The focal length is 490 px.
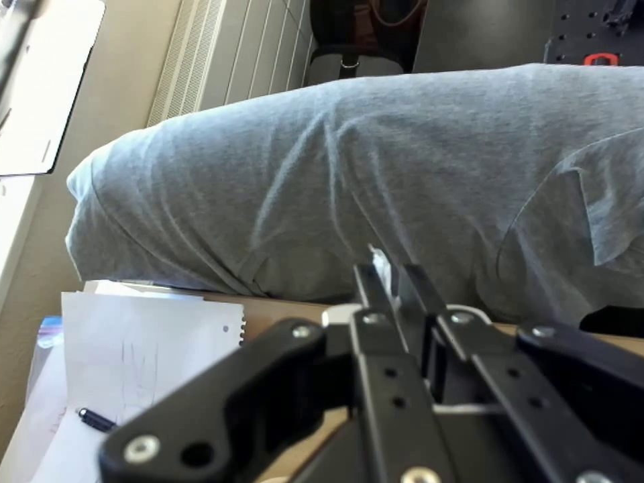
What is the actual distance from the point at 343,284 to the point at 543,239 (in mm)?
197

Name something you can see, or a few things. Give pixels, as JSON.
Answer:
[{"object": "packet", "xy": [382, 264]}]

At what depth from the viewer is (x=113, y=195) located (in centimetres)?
44.3

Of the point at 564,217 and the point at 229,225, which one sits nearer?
the point at 564,217

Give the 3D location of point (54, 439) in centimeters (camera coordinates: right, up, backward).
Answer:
(-29.4, -21.8, -52.6)

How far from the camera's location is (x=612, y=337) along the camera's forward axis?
0.411 metres

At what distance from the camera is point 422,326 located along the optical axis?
0.139 m

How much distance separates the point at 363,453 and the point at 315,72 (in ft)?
3.988

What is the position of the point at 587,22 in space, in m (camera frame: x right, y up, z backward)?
(0.268, 0.223, -0.517)

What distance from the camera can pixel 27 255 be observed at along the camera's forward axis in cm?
69.3

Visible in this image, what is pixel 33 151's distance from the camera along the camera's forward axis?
0.706 metres

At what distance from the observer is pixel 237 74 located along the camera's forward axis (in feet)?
3.232

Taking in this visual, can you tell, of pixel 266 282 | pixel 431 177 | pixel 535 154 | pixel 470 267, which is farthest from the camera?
pixel 266 282

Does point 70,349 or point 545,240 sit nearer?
point 545,240

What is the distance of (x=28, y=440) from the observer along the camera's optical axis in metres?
0.547

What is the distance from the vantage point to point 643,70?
0.322 m

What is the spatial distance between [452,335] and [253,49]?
1019mm

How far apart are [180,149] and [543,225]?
28.9 centimetres
